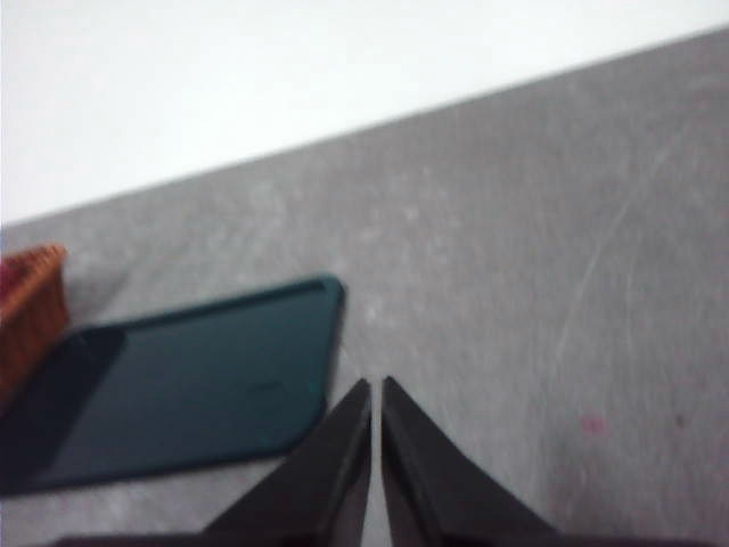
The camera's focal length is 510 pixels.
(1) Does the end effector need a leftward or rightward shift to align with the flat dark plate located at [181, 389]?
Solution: Left
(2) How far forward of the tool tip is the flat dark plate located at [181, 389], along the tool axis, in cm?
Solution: 19.8 cm
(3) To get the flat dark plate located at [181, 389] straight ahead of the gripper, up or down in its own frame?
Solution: Down
